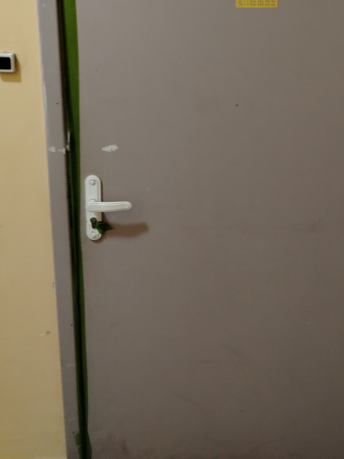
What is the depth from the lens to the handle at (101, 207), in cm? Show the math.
Opposite edges: (94, 175), (94, 241)
True size across the line of sight ~ 17.4 cm
Size in the image = 241 - 175 = 66 px
Focal length ~ 560 px
Depth = focal length * true size / size in the image = 560 * 17.4 / 66 = 147.6 cm
